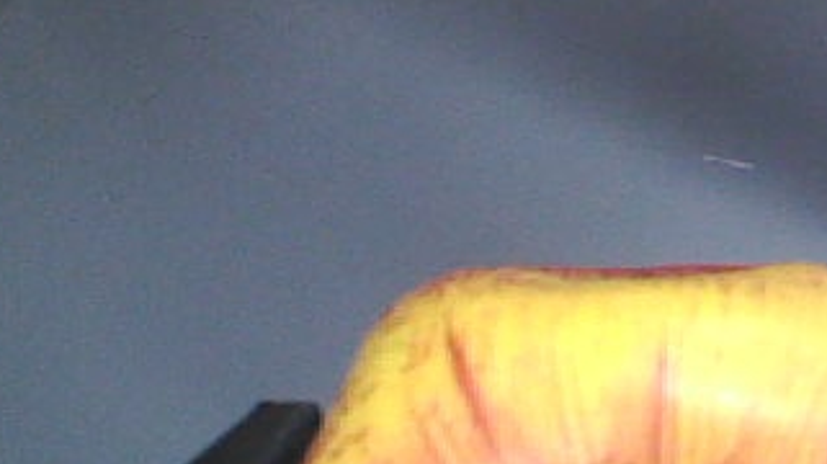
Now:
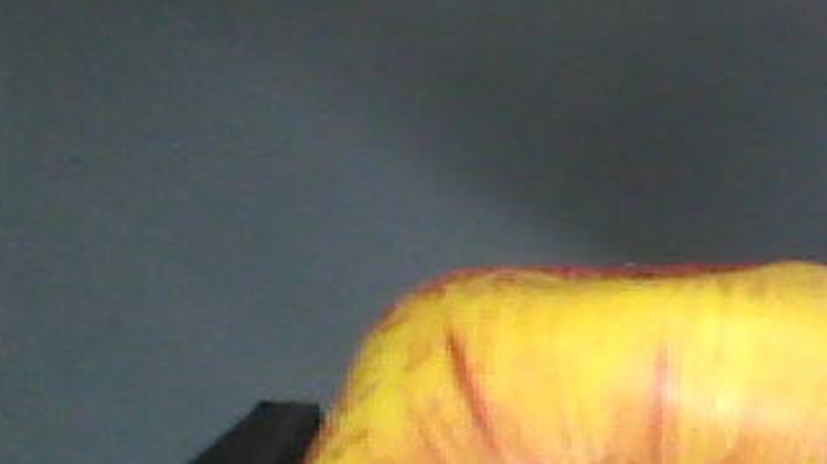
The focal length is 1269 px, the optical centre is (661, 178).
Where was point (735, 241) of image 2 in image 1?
[814, 130]
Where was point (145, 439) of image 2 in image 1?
[262, 330]
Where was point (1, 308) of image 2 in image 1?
[106, 224]
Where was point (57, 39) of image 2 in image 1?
out of view
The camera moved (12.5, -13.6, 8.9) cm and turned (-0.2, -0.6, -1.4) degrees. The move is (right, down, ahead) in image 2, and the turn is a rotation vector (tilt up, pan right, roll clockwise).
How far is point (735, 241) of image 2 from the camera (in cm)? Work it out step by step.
Match in image 1: (814, 130)
Lens distortion: small
Corrected for the turn = (814, 130) rotated by (0.2, 0.6, 1.4) degrees = (829, 129)
Shift in y = 129 - 241 = -112 px
Pixels from centre = 129 - 178 = -49 px
Depth = (focal length * move down - pixels from centre * move ahead) / shift = (1269 * (-13.6) - (-49) * 8.9) / (-112) = (-17258.4 - (-436.1)) / (-112) = -16822.3 / (-112) = 150.2 cm
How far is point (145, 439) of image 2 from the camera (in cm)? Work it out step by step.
Match in image 1: (262, 330)
Lens distortion: small
Corrected for the turn = (262, 330) rotated by (0.2, 0.6, 1.4) degrees = (273, 315)
Shift in x = 273 - 145 = 128 px
Pixels from centre = 273 - 661 = -388 px
Depth = (focal length * move right - pixels from centre * move ahead) / shift = (1269 * 12.5 - (-388) * 8.9) / 128 = (15862.5 - (-3453.2)) / 128 = 19315.7 / 128 = 150.9 cm
